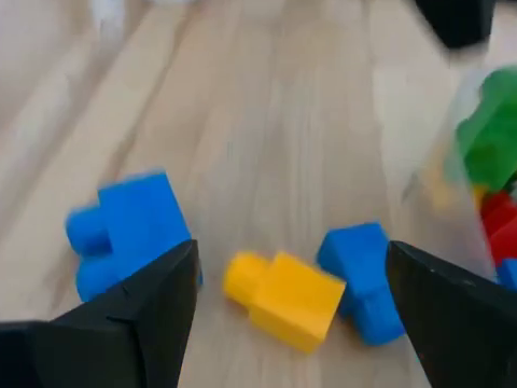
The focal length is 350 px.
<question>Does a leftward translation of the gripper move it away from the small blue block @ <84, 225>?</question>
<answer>no</answer>
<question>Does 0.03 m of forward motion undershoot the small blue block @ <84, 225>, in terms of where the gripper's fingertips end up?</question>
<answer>yes</answer>
